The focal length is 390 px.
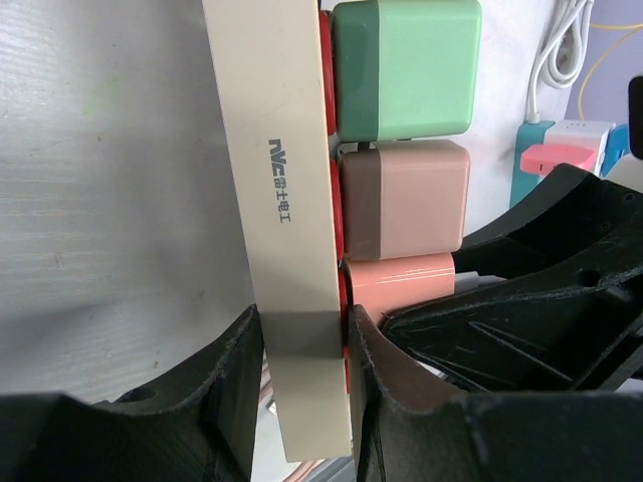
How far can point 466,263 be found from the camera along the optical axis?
7.58 inches

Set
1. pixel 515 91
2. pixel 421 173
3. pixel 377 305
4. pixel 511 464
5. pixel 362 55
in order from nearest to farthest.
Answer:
pixel 511 464
pixel 362 55
pixel 421 173
pixel 377 305
pixel 515 91

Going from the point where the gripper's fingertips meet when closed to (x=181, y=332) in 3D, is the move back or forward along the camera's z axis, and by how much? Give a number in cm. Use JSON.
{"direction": "forward", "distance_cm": 3.2}

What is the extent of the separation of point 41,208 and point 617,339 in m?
0.212

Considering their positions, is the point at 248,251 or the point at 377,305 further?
the point at 377,305

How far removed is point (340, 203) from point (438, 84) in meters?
0.046

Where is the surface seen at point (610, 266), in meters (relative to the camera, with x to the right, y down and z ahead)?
(0.104, 0.008, 0.142)

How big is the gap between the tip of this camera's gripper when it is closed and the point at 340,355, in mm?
21

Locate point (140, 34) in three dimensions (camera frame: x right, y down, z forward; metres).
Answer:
(-0.066, -0.074, 0.137)

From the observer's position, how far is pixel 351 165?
0.414ft

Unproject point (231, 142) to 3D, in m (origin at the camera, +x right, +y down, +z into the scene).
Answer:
(-0.027, -0.028, 0.108)

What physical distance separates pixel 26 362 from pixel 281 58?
13.3 centimetres

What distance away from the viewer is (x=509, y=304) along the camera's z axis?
5.92 inches

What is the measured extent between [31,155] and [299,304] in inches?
3.84

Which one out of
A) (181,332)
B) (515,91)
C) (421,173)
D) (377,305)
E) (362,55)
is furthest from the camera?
(515,91)

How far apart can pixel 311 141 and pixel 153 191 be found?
7.9cm

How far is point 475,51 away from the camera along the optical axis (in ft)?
0.367

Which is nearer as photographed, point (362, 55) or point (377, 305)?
point (362, 55)

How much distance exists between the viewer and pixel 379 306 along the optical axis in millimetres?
151

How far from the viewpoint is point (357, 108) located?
0.114 metres

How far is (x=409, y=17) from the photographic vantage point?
10.6 cm

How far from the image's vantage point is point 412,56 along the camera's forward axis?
11.0 centimetres

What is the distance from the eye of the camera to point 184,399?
0.069 metres

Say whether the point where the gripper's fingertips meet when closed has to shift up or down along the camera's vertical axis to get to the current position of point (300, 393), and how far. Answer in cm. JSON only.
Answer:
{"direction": "down", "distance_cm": 3.3}

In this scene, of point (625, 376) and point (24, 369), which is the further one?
point (625, 376)

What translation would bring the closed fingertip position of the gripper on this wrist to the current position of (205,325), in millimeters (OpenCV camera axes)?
(-51, 15, 41)

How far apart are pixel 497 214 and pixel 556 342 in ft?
1.178
